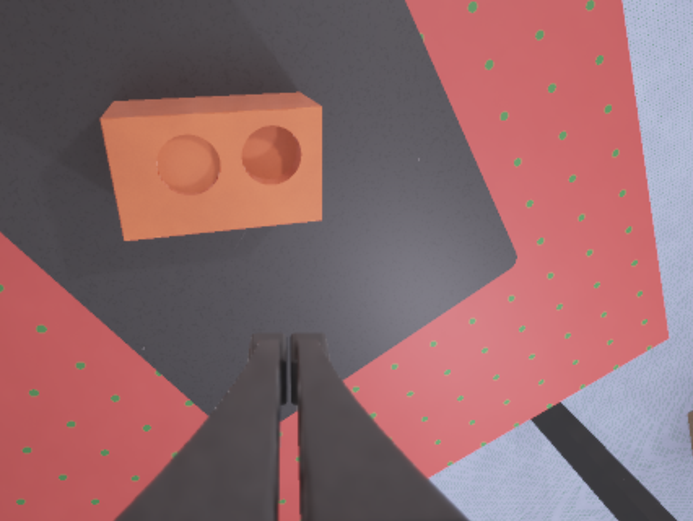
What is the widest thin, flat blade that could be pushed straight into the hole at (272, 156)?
3.3 centimetres
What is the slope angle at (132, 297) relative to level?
0°
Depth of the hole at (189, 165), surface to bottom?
0.4 centimetres
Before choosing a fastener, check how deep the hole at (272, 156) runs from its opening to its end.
1.2 centimetres
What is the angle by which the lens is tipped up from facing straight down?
32°
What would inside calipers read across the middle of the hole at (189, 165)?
3.3 centimetres
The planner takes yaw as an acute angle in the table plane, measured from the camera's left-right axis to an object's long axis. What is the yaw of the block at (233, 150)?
1°
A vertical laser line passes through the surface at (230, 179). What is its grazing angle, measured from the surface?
90°
